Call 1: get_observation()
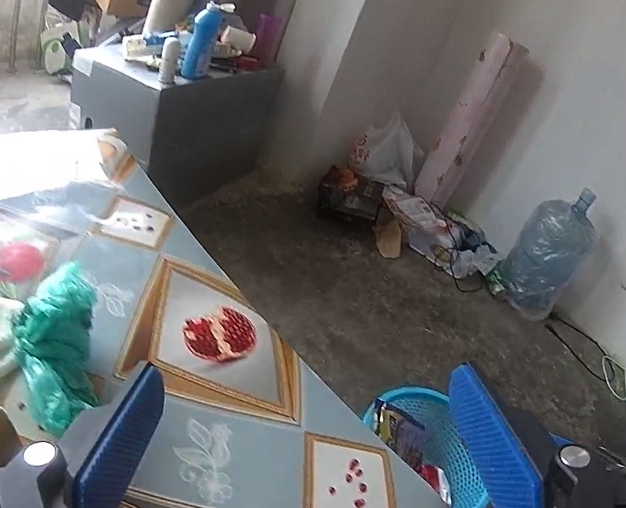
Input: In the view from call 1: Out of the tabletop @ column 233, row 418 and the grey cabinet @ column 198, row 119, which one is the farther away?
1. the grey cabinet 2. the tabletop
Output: 1
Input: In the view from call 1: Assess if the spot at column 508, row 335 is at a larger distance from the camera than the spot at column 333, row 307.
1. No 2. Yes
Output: 2
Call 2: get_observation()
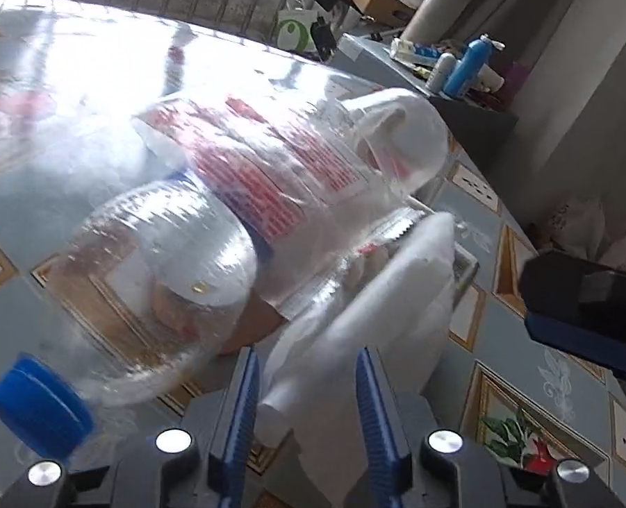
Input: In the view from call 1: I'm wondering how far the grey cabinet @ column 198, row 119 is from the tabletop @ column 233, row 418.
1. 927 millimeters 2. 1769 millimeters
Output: 1
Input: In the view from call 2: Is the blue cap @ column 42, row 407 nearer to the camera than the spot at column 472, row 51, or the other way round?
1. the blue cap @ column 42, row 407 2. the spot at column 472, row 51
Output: 1
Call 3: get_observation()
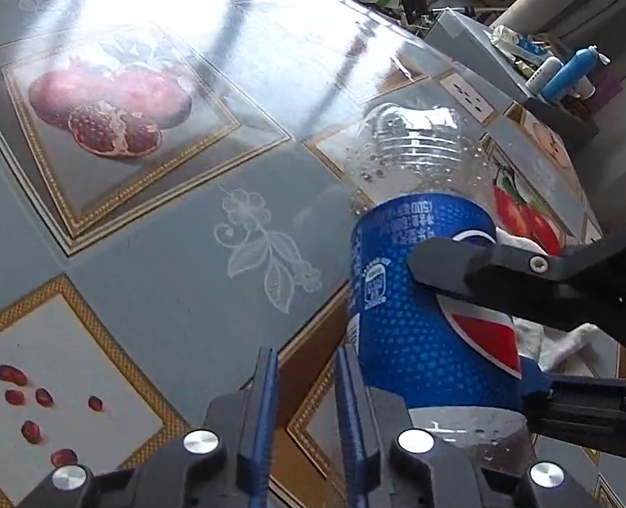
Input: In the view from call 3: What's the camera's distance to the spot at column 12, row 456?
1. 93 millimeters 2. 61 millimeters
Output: 1
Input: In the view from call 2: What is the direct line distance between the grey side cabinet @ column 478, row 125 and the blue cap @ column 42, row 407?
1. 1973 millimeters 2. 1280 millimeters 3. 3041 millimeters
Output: 2
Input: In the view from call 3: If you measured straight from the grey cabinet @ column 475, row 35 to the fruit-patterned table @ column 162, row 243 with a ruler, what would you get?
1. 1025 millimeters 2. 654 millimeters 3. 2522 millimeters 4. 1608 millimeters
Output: 1
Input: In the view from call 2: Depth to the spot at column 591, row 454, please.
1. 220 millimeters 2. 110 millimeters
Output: 1
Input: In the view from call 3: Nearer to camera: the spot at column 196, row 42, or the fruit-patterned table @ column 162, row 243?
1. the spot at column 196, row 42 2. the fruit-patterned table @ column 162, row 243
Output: 2
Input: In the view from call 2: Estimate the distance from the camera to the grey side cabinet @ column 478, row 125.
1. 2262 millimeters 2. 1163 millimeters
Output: 2
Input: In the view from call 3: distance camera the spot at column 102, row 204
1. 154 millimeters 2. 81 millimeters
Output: 1
